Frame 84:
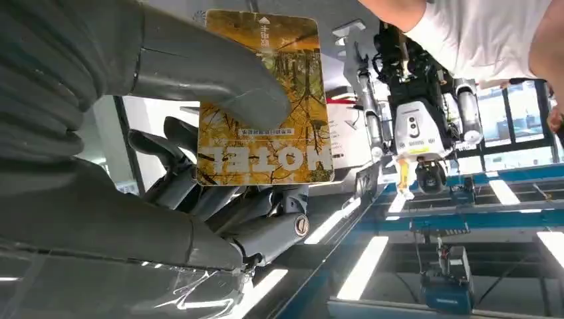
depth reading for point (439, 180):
2.0 meters.
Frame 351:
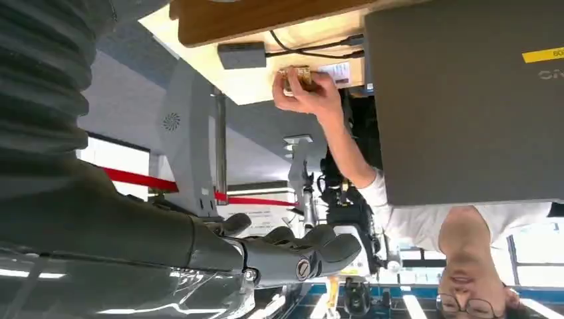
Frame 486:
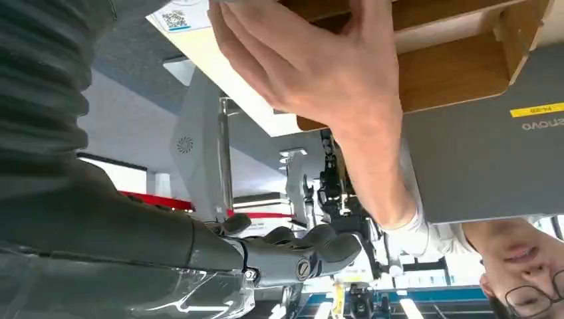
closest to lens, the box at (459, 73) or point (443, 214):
The box at (459, 73).
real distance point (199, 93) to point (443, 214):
1.5 meters.
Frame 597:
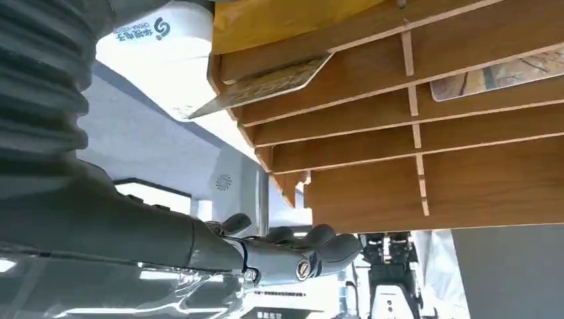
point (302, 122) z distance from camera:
0.2 meters.
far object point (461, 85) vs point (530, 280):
Point (530, 280).
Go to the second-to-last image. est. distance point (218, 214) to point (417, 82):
1.4 meters.
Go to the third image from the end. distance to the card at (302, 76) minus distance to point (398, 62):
0.2 meters.
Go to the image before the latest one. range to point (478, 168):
0.4 meters.
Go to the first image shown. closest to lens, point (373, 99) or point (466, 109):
Point (466, 109).
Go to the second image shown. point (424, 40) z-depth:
0.3 meters.
